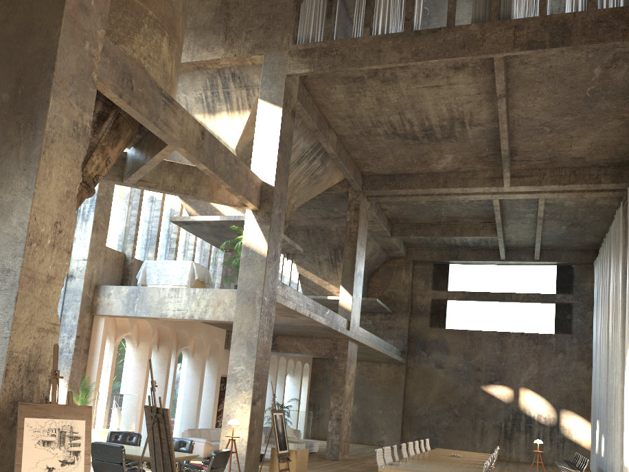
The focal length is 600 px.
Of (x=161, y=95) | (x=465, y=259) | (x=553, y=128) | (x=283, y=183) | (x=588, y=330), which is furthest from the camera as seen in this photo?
(x=465, y=259)

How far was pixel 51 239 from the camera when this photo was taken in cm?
618

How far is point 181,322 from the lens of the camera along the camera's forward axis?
17.4 metres

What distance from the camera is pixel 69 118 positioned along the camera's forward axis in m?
6.51

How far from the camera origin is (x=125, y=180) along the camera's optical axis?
1205 centimetres

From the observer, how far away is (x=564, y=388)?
82.8 feet

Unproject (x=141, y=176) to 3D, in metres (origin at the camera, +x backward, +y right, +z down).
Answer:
(-11.70, -3.30, -1.12)

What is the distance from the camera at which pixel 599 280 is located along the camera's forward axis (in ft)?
76.8

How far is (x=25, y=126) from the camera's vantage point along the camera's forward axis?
628 cm

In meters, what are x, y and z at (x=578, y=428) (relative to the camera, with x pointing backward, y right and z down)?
(-24.59, 11.11, 8.05)

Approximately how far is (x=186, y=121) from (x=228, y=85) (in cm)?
497

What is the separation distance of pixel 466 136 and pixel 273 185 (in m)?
6.66

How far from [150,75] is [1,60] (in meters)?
3.09

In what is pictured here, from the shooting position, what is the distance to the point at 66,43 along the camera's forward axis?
6.53 metres

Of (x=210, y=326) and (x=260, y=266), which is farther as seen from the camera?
(x=210, y=326)

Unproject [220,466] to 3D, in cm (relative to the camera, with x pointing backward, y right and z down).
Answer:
(-913, -149, 361)

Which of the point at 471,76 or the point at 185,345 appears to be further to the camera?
the point at 185,345

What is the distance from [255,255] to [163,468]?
619 cm

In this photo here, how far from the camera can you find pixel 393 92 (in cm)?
1524

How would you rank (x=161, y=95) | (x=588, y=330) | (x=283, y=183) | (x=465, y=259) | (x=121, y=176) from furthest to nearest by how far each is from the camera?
1. (x=465, y=259)
2. (x=588, y=330)
3. (x=283, y=183)
4. (x=121, y=176)
5. (x=161, y=95)

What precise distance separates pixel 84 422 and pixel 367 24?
34.5 ft

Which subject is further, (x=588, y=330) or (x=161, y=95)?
(x=588, y=330)

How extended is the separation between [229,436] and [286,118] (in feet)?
22.8
